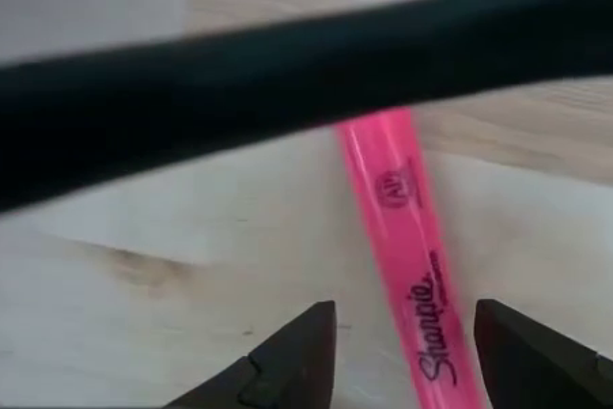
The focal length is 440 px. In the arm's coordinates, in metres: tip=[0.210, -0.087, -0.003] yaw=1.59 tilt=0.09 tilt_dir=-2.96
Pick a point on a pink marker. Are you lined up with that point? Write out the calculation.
Pink marker: pixel (400, 230)
Going straight down, the gripper lands at: (410, 322)
Gap right in the picture ~ -0.004 m
Gap up in the picture ~ 0.024 m
Picture right, in the arm's axes = (cos(yaw), sin(yaw)) = (cos(1.59), sin(1.59)) = (-0.019, 1.000)
Picture up, in the arm's axes = (-sin(yaw), cos(yaw)) = (-1.000, -0.019)
Move = gap right * picture right + gap up * picture up = -0.004 * (-0.019, 1.000) + 0.024 * (-1.000, -0.019) = (-0.024, -0.004) m
New position = tip + move = (0.210, -0.087) + (-0.024, -0.004) = (0.186, -0.091) m
Distance to move = sqrt((-0.024)**2 + (-0.004)**2) = 0.024 m
Lined up (within 0.02 m)? 0.024 >= 0.02, so no
